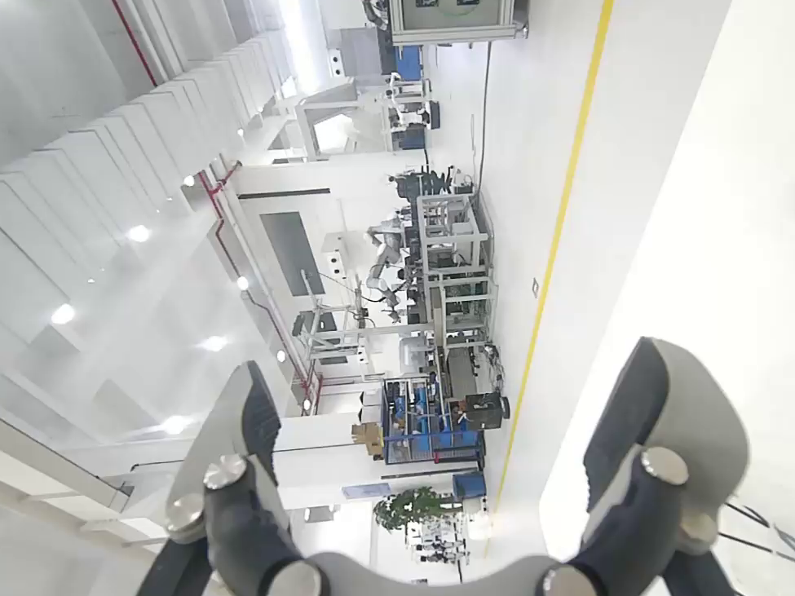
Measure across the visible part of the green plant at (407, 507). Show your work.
Real size ≈ 108.8 cm
Opposite edges: (376, 518), (442, 496)
Size in the image = √((442 - 376)² + (518 - 496)²) = 70 px
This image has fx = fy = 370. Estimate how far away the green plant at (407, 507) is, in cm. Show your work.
Depth = focal length × real size / size in the image = 370 × 108.8 / 70 = 575.1 cm
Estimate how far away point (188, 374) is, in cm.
601.9
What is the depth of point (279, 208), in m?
7.361
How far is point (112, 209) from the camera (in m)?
4.693
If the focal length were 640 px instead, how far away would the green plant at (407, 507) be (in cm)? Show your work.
Depth = focal length × real size / size in the image = 640 × 108.8 / 70 = 994.7 cm
